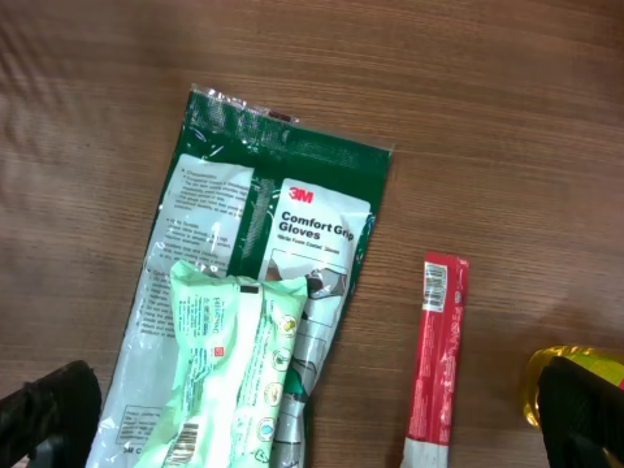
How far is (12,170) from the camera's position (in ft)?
0.898

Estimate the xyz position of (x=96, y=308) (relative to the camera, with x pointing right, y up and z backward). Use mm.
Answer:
(-136, -47, -268)

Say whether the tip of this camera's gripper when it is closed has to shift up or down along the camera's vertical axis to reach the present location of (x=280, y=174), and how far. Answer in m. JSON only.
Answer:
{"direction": "up", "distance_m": 0.073}

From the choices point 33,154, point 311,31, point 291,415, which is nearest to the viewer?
point 291,415

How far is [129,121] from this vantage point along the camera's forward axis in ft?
0.938

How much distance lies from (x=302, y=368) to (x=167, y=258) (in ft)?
0.356

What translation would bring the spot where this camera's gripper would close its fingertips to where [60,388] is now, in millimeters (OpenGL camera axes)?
(-48, 5, 15)

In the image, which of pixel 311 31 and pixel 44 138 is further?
pixel 311 31

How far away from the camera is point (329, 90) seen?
303 mm

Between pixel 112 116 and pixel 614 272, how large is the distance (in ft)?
1.232

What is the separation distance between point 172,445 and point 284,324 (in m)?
0.088

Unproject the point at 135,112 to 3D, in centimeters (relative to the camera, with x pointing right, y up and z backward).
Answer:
(-11.9, 8.2, -28.7)

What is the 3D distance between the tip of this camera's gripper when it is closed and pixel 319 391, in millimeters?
193

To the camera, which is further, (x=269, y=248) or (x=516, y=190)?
(x=516, y=190)

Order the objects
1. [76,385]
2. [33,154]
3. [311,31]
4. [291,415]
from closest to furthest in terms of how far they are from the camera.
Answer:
[76,385], [291,415], [33,154], [311,31]

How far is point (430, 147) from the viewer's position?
0.305m

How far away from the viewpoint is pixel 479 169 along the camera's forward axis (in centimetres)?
30.6

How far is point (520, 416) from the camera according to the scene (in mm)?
287

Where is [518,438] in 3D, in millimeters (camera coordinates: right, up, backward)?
(142, -141, -285)

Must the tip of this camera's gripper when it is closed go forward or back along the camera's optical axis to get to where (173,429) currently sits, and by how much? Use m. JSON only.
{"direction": "forward", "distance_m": 0.135}

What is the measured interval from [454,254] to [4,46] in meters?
0.337

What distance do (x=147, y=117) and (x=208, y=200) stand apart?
75 mm

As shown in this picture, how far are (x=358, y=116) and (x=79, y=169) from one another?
0.192 meters

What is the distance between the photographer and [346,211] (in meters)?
0.278

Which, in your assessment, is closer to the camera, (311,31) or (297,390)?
(297,390)

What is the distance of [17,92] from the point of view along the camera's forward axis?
28.1cm

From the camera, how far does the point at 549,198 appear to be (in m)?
0.309
